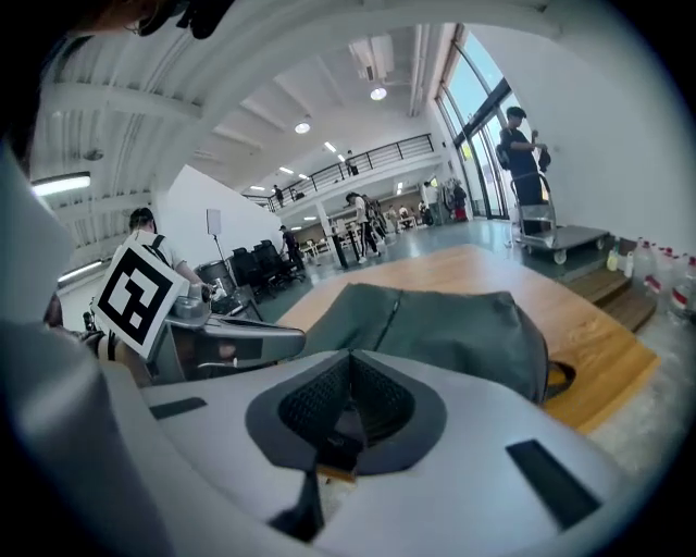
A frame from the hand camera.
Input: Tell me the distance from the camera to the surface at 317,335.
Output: about 0.348 m
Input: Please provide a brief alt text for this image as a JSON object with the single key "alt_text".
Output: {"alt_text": "Fisheye view from a gripper facing a bag on a wooden surface, with people in a large, bright indoor space beyond."}
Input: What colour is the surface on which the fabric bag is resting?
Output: The surface beneath the bag is a light orange-brown wood colour.
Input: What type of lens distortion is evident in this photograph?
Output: The photograph shows strong fisheye distortion, with curved lines and dark corners.
